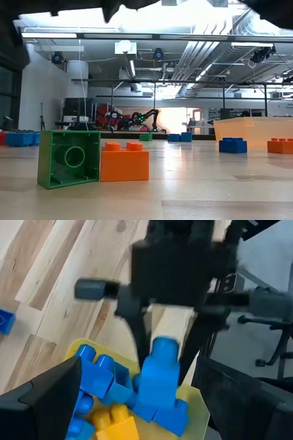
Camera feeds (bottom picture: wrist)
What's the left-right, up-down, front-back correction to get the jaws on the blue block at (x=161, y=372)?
Right: 2.5 cm, then down: 4.1 cm, then forward: 6.1 cm
